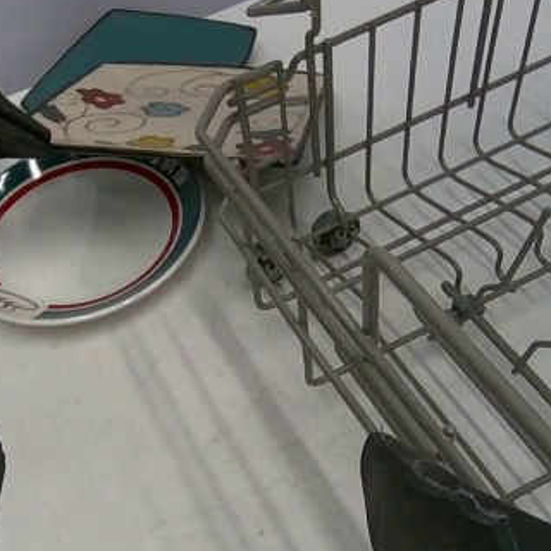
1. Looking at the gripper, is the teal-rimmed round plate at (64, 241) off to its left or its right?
left
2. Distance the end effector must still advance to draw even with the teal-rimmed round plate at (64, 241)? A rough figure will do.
approximately 33 centimeters
